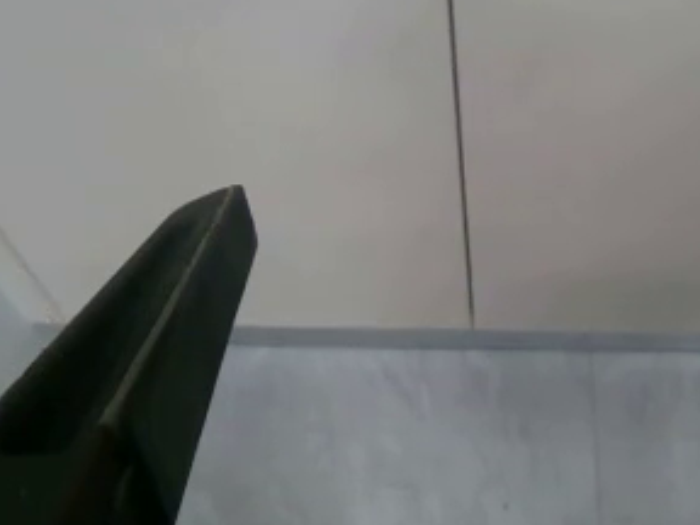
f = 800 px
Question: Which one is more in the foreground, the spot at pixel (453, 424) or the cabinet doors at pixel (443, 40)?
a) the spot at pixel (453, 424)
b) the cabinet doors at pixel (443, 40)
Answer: b

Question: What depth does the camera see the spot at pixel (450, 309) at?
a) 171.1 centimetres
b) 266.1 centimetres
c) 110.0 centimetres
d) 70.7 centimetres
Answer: d

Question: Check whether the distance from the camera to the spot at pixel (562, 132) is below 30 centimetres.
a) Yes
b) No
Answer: b

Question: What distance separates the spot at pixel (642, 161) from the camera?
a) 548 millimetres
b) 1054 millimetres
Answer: a

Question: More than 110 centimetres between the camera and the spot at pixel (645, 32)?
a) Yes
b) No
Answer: b

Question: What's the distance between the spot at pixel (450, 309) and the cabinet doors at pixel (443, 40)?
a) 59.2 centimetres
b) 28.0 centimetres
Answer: b

